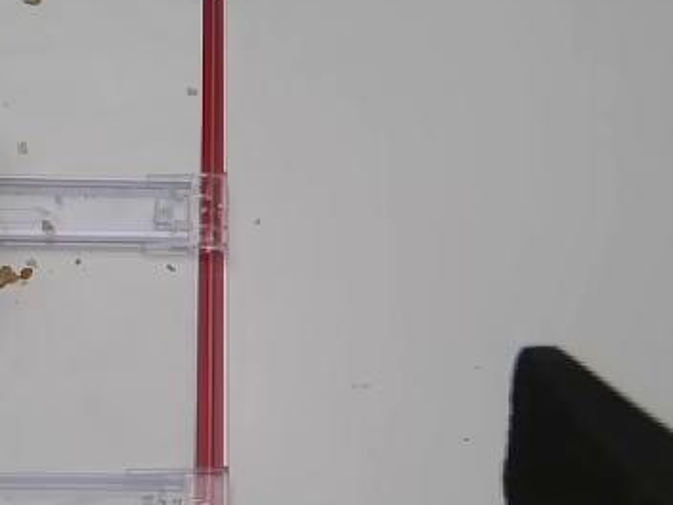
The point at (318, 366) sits 37.9 centimeters from the camera.
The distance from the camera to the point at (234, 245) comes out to 40.2 centimeters.
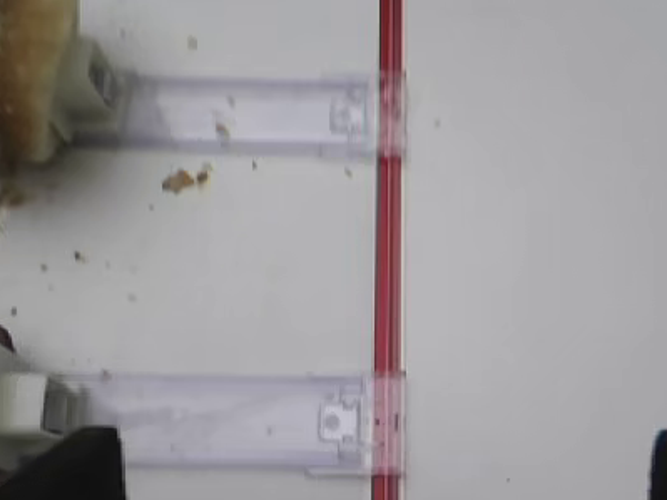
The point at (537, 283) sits 32.1 centimeters from the camera.
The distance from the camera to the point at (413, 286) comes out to 32.2 centimeters.
